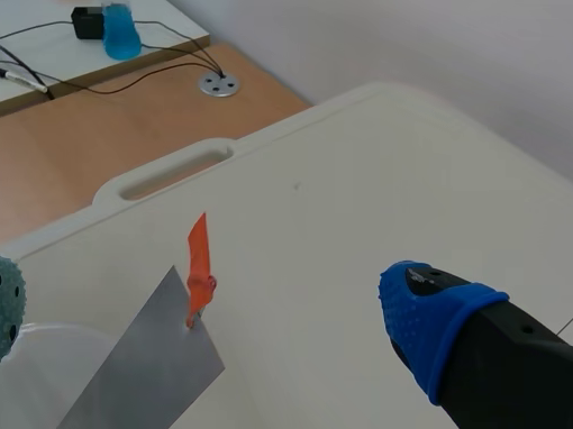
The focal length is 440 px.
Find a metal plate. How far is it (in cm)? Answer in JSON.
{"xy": [217, 87], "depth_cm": 78.2}
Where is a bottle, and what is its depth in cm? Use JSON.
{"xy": [121, 42], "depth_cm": 79.3}
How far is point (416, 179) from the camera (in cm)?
36.1
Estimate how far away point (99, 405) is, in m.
0.176
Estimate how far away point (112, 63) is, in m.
0.796
